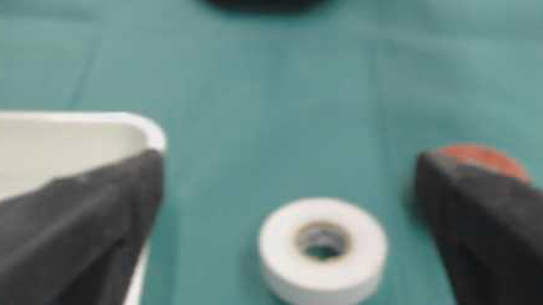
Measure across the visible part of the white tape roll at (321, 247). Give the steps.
True size ≈ 7.6 cm
Edges: (260, 255), (386, 255)
Size in pixels = 386 - 260 = 126 px
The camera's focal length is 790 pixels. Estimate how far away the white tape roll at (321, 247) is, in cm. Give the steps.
Depth = focal length · true size / size in pixels = 790 · 7.6 / 126 = 47.7 cm
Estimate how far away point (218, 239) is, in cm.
50.5
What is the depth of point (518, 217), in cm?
11.6
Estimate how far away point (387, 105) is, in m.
0.630
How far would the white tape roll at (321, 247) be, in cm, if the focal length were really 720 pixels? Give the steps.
Depth = focal length · true size / size in pixels = 720 · 7.6 / 126 = 43.4 cm
